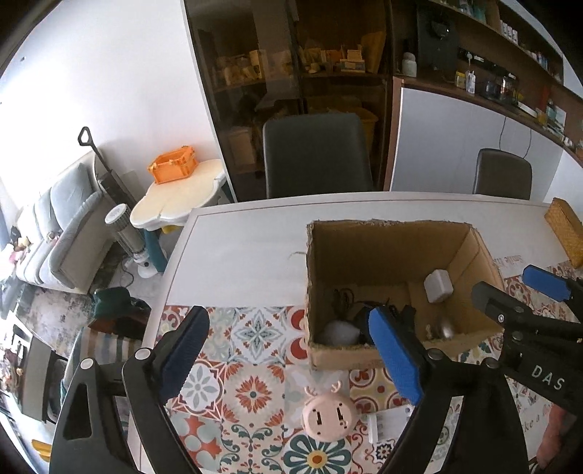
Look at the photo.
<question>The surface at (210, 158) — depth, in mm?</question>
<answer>1387</answer>
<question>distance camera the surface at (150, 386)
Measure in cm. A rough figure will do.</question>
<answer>5</answer>
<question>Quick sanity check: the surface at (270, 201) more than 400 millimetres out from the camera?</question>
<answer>Yes.</answer>
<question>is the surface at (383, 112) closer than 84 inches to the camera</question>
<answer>Yes.</answer>
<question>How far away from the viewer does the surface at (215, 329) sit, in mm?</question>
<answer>350</answer>
